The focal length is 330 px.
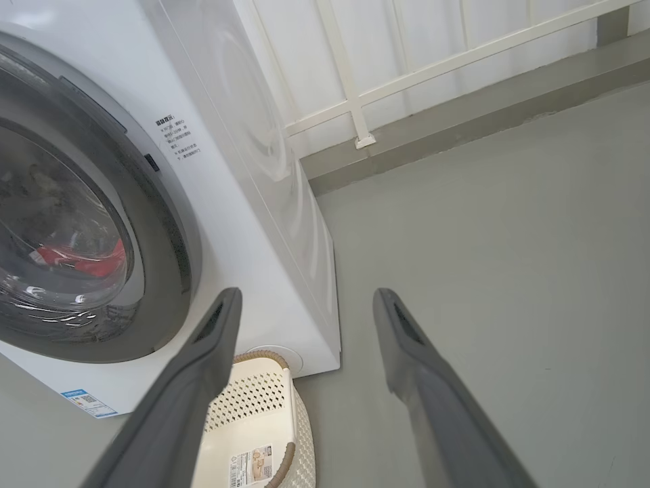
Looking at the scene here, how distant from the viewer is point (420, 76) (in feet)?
3.830

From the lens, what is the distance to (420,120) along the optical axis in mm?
1262

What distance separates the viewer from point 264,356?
0.510m

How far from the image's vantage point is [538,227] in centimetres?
72.2

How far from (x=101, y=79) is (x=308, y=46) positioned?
98.4 centimetres

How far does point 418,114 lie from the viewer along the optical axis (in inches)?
51.62

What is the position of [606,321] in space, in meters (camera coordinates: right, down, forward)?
(0.422, 0.117, 0.512)

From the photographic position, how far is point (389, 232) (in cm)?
90.1

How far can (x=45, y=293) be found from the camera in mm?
493

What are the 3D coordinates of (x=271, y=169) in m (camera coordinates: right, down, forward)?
(-0.088, -0.120, 0.544)

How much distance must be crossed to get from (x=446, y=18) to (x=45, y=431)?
5.477 ft

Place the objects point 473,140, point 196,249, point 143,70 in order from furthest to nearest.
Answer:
point 473,140, point 196,249, point 143,70

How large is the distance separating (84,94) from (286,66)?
1.000 metres

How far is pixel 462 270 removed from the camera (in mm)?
703

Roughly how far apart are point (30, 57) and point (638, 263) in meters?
0.858

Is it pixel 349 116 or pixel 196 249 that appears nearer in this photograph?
pixel 196 249

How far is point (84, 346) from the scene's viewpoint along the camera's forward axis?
480 millimetres

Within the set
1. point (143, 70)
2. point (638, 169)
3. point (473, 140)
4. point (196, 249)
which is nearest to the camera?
point (143, 70)

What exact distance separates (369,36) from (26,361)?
1.285 metres

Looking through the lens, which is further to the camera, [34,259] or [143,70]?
[34,259]

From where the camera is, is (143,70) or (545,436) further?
(545,436)

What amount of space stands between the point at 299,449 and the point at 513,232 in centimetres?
61.4

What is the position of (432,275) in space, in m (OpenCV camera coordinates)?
(0.226, 0.069, 0.721)
